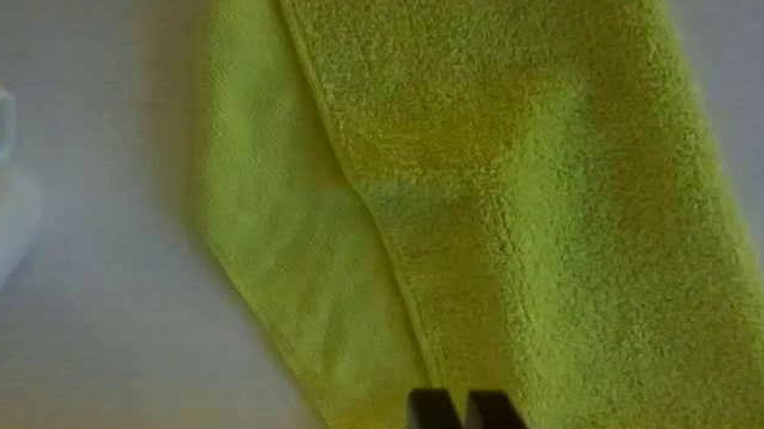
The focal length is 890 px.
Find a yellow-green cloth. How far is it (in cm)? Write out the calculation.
Location: (470, 222)
Edges: (229, 277), (701, 112)
Size in the image = √((701 − 229)² + (277 − 112)²) = 500 px
True size ≈ 21.5 cm
Depth = focal length × true size ÷ size in the image = 890 × 21.5 ÷ 500 = 38.3 cm
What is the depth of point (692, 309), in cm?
38.9
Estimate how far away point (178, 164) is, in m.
0.40
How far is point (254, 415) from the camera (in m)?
0.45
